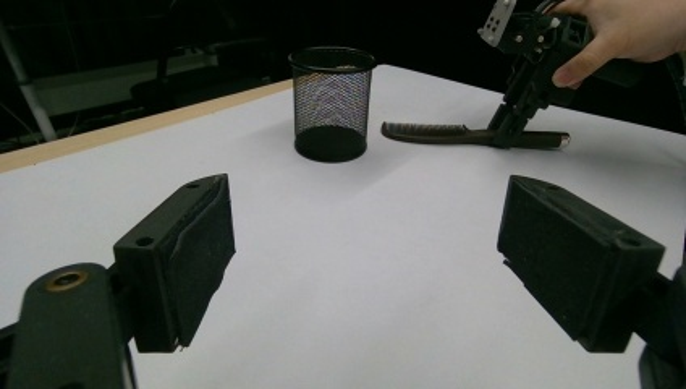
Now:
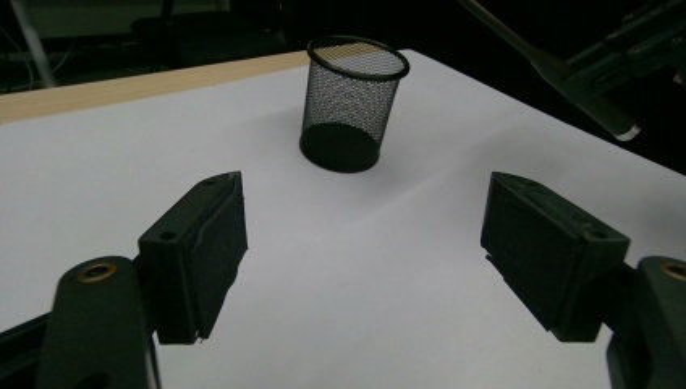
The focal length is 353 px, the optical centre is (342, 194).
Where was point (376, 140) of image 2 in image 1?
[361, 132]
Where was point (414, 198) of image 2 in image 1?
[403, 174]
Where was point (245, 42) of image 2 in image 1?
[235, 88]
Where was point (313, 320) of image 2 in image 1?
[323, 273]
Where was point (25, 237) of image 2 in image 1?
[67, 242]
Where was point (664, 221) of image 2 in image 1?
[637, 164]
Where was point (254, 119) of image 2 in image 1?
[251, 133]
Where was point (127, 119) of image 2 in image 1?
[140, 147]
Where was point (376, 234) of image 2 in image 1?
[371, 204]
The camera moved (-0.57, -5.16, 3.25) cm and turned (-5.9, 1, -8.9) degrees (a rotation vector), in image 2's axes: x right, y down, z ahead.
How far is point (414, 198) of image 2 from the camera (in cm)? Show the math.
In image 1: (403, 174)
Lens distortion: small
Without the rotation = (403, 174) rotated by (5.9, -1, 8.9) degrees = (402, 147)
Shift in y = 147 - 198 = -51 px
Pixels from centre = 147 - 194 = -47 px
Depth = (focal length * move down - pixels from centre * move ahead) / shift = (353 * (-5.16) - (-47) * 3.25) / (-51) = (-1821.48 - (-152.75)) / (-51) = -1668.73 / (-51) = 32.7 cm
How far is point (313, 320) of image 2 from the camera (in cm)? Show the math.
In image 1: (323, 273)
Lens distortion: small
Without the rotation = (323, 273) rotated by (5.9, -1, 8.9) degrees = (308, 232)
Shift in y = 232 - 320 = -88 px
Pixels from centre = 232 - 194 = 38 px
Depth = (focal length * move down - pixels from centre * move ahead) / shift = (353 * (-5.16) - 38 * 3.25) / (-88) = (-1821.48 - 123.5) / (-88) = -1944.98 / (-88) = 22.1 cm
